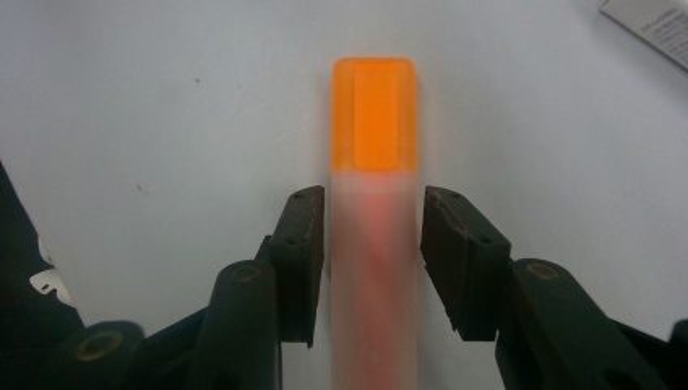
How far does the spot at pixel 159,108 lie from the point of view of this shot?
12.2 centimetres
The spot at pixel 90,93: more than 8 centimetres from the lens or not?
Yes
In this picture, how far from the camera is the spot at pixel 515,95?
12.2 centimetres
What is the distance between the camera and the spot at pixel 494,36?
12.3 centimetres
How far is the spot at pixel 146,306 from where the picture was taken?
12.0 centimetres
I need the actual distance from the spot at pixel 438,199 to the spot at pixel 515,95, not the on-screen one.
6.0 centimetres
